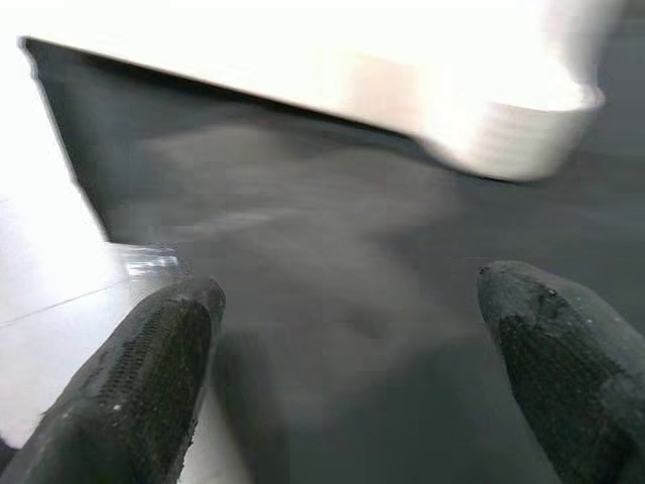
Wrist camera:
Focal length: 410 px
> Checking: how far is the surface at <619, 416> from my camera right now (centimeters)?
7 cm.
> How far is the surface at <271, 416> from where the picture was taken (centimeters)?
12 cm.
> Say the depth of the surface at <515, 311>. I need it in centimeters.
8 cm.
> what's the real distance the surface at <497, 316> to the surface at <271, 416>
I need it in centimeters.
7 cm.
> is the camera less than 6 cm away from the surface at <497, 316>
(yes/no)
No.
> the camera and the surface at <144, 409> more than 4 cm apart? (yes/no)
Yes.
